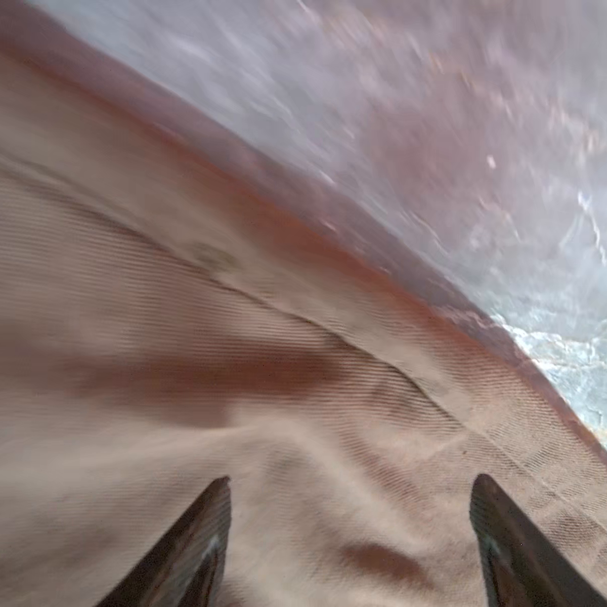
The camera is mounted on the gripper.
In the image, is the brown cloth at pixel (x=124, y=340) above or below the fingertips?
The brown cloth at pixel (x=124, y=340) appears above the fingertips in the image.
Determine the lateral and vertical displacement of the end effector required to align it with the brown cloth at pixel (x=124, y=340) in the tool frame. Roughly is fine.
You'd move 7 cm to the left and 3 cm up.
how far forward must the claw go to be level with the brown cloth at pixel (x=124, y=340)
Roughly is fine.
3 cm.
